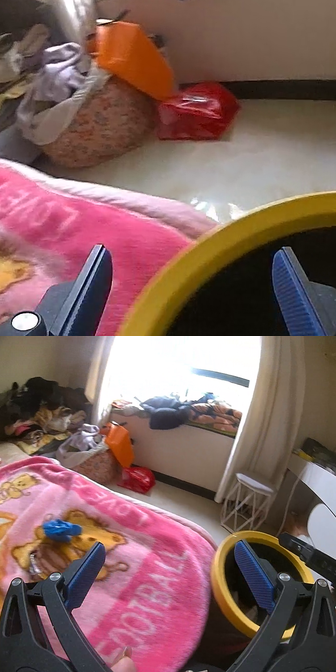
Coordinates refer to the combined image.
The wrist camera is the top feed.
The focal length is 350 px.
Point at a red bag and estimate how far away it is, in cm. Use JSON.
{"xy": [195, 110], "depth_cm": 145.6}
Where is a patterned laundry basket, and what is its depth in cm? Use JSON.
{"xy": [98, 126], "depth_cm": 146.3}
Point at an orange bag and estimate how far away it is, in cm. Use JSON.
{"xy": [132, 57], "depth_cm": 145.1}
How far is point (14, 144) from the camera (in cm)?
160.2
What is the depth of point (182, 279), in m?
0.241
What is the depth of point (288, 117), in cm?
140.1
